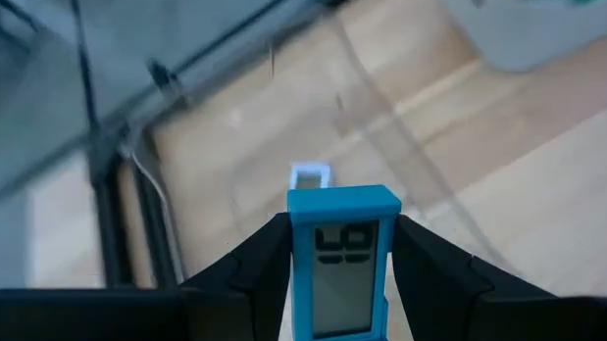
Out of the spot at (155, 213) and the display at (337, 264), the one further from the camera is the spot at (155, 213).
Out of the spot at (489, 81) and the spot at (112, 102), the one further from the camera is the spot at (112, 102).
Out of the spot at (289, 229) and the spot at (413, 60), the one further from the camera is the spot at (413, 60).
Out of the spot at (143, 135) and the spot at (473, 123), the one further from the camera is the spot at (143, 135).
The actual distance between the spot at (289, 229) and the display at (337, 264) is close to 2.4 cm.
